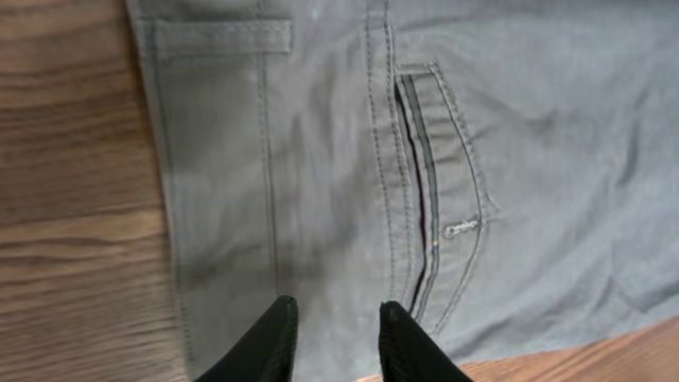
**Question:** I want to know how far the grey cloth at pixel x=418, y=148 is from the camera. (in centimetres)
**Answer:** 17.1 centimetres.

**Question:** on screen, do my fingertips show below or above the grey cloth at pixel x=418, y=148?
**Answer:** Below.

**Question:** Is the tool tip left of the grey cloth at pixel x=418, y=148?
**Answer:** Yes.

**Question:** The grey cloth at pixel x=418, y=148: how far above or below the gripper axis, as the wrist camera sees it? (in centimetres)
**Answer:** Up 1.6 centimetres.

